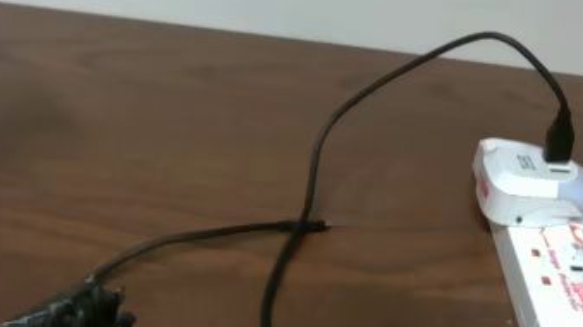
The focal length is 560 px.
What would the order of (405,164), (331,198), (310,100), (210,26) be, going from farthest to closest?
(210,26)
(310,100)
(405,164)
(331,198)

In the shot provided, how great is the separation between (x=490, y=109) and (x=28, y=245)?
14.75 inches

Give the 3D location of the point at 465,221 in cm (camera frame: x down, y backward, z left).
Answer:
(3.9, -36.6, -11.7)

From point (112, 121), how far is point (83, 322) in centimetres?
37.8

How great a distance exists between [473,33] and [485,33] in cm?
3.9

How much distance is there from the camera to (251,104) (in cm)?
48.0

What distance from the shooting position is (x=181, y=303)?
30.9cm

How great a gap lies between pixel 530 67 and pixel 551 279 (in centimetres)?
35.2

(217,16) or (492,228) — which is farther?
(217,16)

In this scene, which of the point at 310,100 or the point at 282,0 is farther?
the point at 282,0

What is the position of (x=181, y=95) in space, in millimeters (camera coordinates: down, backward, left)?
(-58, -488, 90)

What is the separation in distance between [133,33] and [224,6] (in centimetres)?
9.4

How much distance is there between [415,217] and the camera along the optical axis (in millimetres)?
369

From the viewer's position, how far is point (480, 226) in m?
0.361

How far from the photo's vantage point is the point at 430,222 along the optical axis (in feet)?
1.194

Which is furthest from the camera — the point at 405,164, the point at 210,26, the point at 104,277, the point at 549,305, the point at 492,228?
the point at 210,26

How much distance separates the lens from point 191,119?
0.458 meters

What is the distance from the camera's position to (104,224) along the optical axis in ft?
1.173

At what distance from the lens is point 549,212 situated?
0.313m

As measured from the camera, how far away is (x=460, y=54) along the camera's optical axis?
0.580 m

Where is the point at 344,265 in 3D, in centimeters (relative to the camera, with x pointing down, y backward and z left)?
(6.0, -33.3, -3.3)

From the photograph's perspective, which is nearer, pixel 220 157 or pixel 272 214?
pixel 272 214

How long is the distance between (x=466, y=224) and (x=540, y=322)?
0.103m
